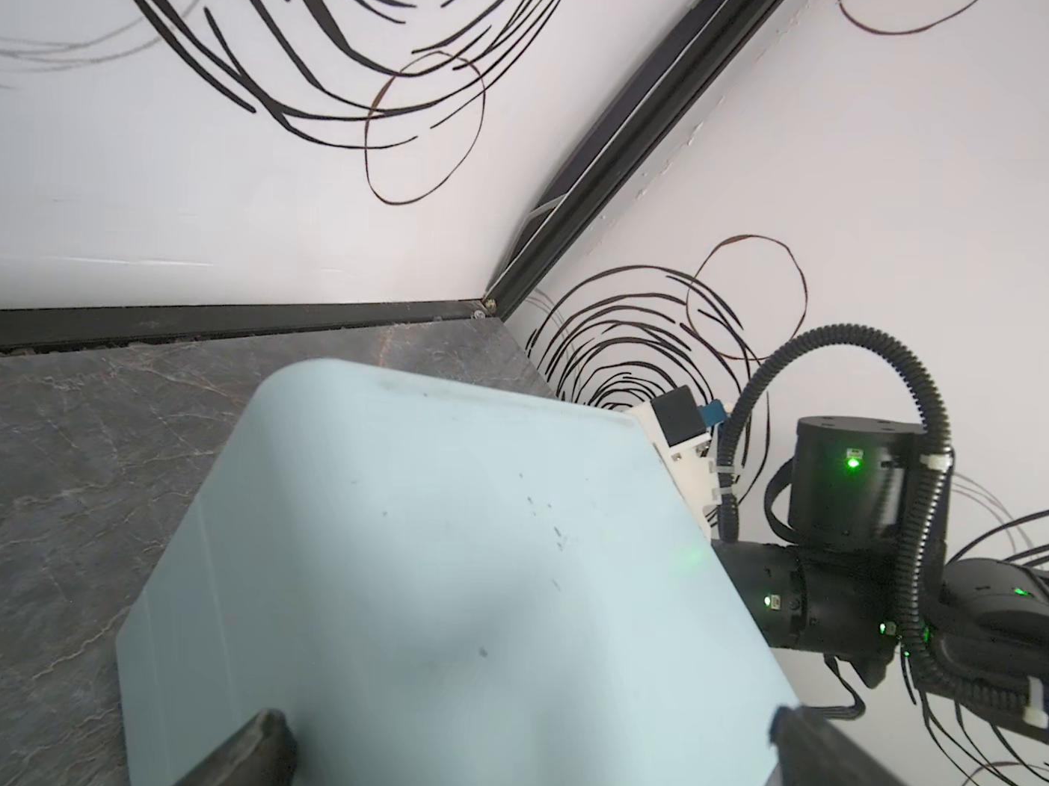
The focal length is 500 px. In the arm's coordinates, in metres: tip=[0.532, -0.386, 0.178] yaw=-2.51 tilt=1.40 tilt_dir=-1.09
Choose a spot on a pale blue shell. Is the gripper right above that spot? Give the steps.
Pale blue shell: at (440, 574)
Where the gripper would land: below the image
Offset right in the image ≈ -0.023 m
Offset up in the image ≈ 0.022 m
Image right, in the arm's axes = (cos(yaw), sin(yaw)) = (cos(-2.51), sin(-2.51)) = (-0.807, -0.590)
Image up, in the arm's axes = (-sin(yaw), cos(yaw)) = (0.590, -0.807)
Move = offset right × image right + offset up × image up = -0.023 × (-0.807, -0.590) + 0.022 × (0.590, -0.807) = (0.032, -0.004) m
New position = tip + move = (0.532, -0.386) + (0.032, -0.004) = (0.564, -0.390) m
Distance to move = √(0.032² + (-0.004)²) = 0.032 m
Lined up (within 0.02 m)? 0.032 ≥ 0.02, so no
